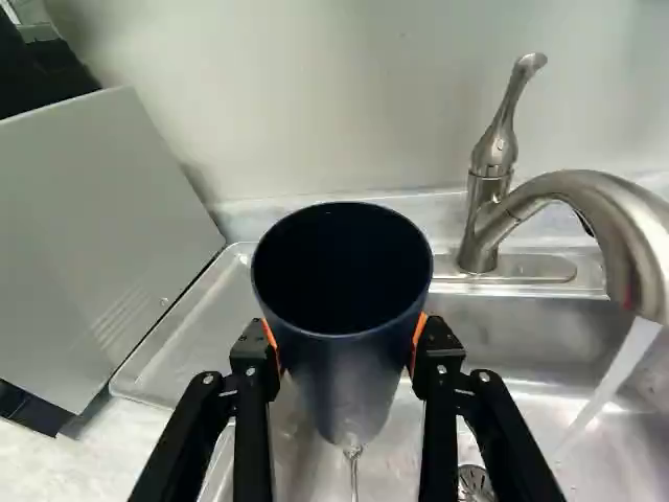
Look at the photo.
The estimated depth of the surface at column 583, row 309 from the camera is 0.32 m.
The estimated depth of the surface at column 232, row 128 from the camera is 0.43 m.
The estimated depth of the surface at column 546, row 13 from the camera is 0.27 m.
The estimated depth of the surface at column 115, row 342 from the camera is 0.33 m.
The estimated depth of the surface at column 189, row 105 from the camera is 0.42 m.
The estimated depth of the surface at column 234, row 139 from the camera is 0.45 m.
